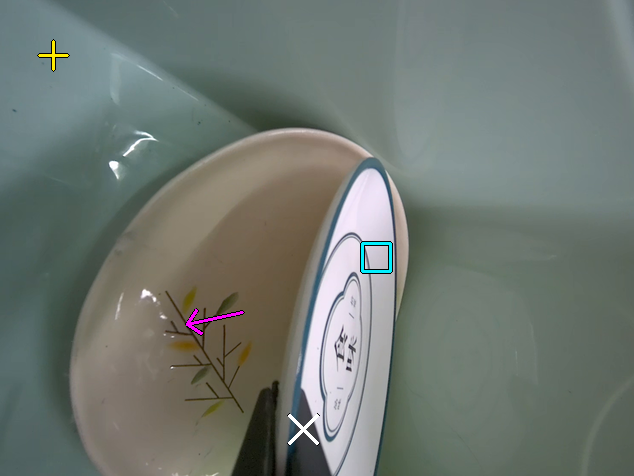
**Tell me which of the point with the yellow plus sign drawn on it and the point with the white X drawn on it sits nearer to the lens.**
point with the white X drawn on it

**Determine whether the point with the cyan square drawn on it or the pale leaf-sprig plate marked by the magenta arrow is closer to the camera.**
pale leaf-sprig plate marked by the magenta arrow

